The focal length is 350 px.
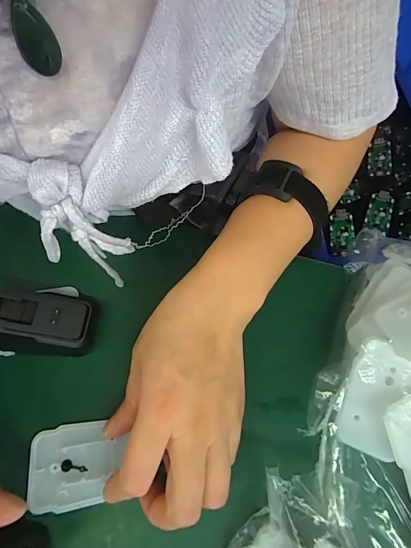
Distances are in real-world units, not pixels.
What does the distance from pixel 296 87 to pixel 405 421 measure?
213 millimetres

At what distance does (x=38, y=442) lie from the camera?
250 millimetres

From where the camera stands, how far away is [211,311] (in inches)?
8.68

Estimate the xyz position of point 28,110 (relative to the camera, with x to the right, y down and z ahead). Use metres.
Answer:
(-0.085, -0.079, 0.163)

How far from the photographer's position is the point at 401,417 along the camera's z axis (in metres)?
0.214

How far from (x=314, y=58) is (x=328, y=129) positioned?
2.35 inches

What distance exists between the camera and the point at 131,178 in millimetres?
189

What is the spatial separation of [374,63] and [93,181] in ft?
0.614

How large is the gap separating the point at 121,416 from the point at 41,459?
0.198 feet

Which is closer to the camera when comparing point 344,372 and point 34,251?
point 344,372

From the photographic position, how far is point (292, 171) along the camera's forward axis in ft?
0.833

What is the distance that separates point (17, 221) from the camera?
12.30 inches

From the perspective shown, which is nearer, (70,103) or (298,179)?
(70,103)

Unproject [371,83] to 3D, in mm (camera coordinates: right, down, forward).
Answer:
(109, -125, 216)

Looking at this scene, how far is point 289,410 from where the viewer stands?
252 millimetres

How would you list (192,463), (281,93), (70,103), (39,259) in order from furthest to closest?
(39,259) → (281,93) → (192,463) → (70,103)

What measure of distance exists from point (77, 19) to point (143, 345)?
0.574 ft

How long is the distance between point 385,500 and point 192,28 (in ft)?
0.929

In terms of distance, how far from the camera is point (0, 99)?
0.160 metres

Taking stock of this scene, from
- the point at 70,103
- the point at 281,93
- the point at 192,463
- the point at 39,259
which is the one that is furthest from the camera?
the point at 39,259

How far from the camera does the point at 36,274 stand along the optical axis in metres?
0.290

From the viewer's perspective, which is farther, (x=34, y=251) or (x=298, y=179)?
(x=34, y=251)

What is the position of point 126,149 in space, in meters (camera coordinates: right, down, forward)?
(-0.039, -0.062, 0.170)
